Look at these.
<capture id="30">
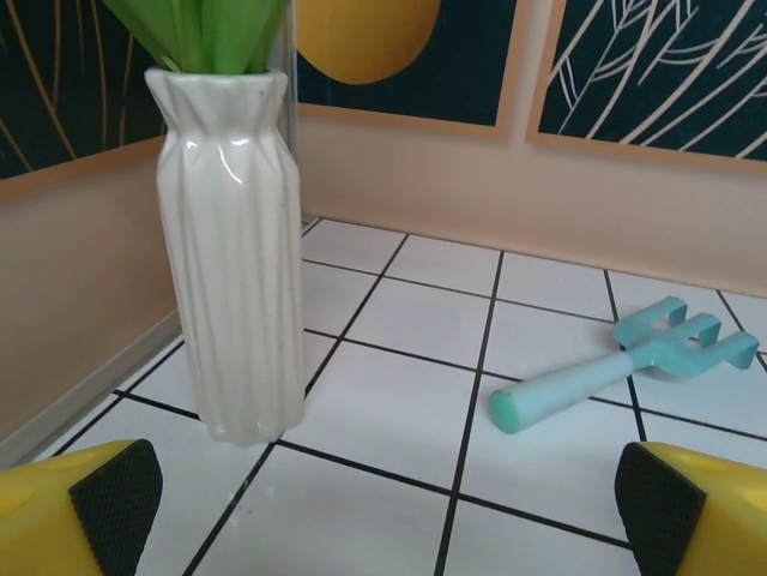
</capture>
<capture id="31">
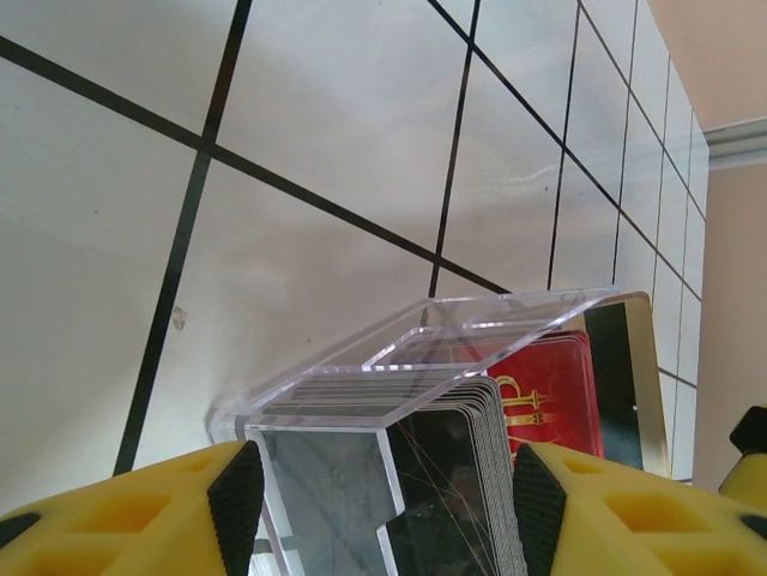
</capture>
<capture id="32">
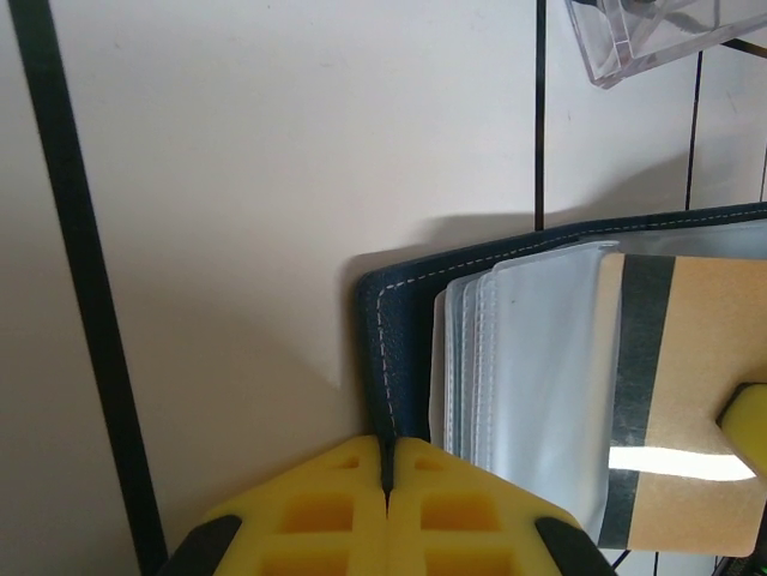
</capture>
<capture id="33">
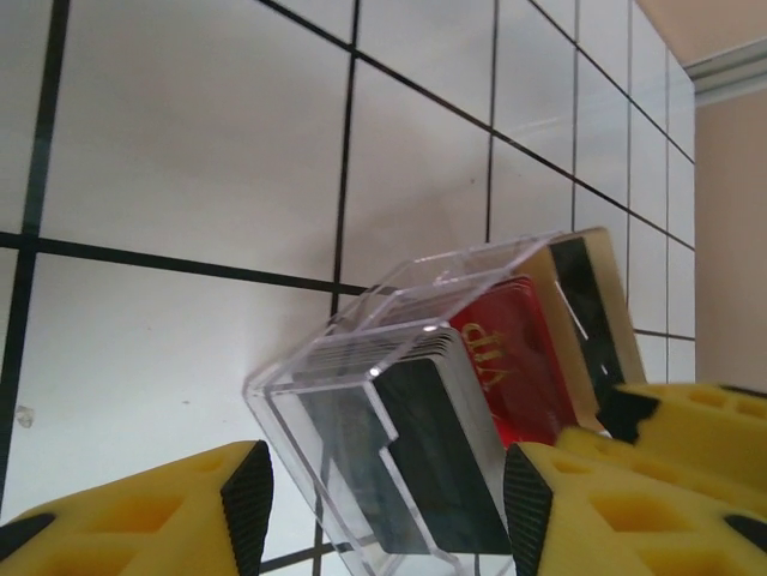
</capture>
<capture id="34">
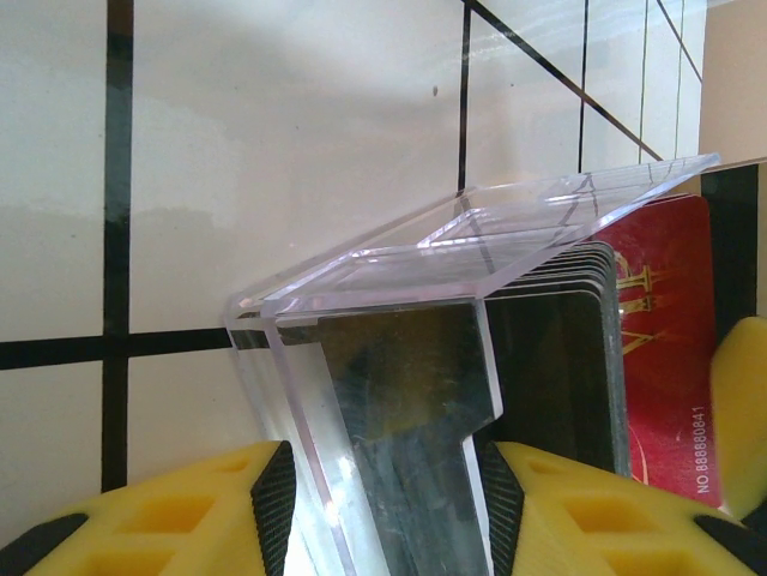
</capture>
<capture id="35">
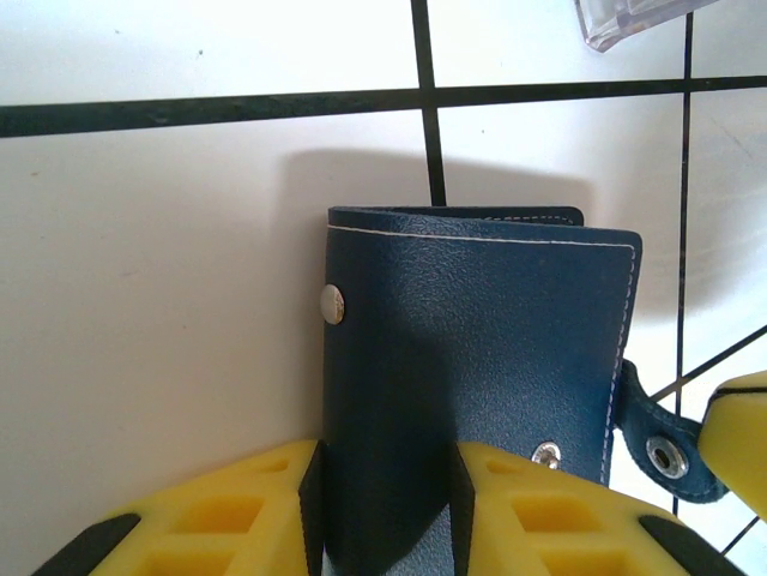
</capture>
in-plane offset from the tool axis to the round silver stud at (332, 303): Left 0.010 metres and up 0.035 metres
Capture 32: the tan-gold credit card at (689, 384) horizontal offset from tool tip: Right 0.080 metres
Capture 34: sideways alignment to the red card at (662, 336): Right 0.062 metres
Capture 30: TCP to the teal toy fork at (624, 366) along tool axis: 0.183 metres
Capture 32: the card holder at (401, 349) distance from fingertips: 0.023 metres
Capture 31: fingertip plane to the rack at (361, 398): 0.023 metres
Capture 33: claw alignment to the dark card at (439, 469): Right 0.017 metres and down 0.045 metres
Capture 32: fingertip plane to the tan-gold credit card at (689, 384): 0.031 metres
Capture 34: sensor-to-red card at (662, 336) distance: 0.107 metres
